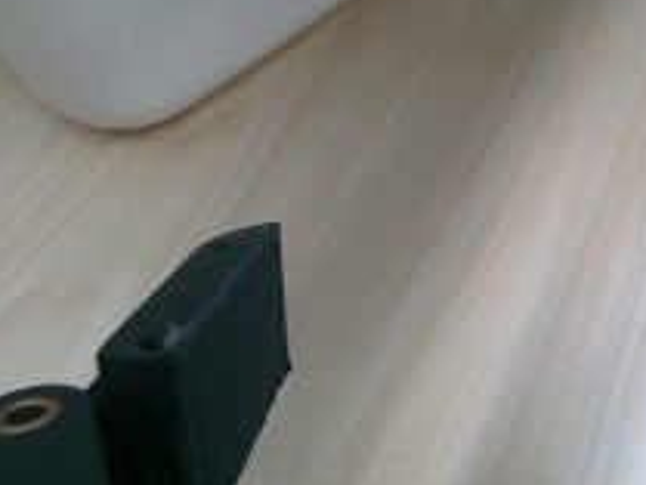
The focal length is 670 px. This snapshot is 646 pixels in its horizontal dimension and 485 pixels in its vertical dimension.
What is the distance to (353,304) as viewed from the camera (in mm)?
209

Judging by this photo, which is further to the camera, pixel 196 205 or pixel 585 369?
pixel 196 205

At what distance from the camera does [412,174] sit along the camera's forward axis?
0.228 m

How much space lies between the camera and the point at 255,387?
0.090 m

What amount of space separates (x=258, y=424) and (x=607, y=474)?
0.412 ft

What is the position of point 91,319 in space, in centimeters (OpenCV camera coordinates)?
(-6.8, 2.3, 21.9)

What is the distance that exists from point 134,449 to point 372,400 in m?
0.128

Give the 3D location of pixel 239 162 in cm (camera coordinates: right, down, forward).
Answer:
(-2.8, -2.8, 24.0)

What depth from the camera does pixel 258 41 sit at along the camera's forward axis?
24.1cm

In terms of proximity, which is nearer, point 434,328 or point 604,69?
point 434,328

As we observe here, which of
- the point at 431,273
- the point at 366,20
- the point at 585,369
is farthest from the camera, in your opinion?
the point at 366,20

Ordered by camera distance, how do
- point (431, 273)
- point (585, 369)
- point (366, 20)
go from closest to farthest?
point (585, 369) < point (431, 273) < point (366, 20)

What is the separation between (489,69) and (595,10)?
0.178ft

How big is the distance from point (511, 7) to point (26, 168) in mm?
188

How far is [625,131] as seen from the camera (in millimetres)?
224

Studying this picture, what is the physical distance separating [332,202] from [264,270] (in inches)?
5.34

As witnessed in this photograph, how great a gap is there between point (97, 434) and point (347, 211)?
0.532ft

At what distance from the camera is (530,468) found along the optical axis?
17.8 cm

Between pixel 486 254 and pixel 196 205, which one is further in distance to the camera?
pixel 196 205

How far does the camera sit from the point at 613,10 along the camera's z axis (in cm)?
25.2

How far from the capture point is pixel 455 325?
0.201 metres

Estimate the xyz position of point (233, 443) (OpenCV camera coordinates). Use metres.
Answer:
(-0.010, 0.024, 0.084)

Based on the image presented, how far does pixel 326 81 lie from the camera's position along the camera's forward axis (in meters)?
0.252
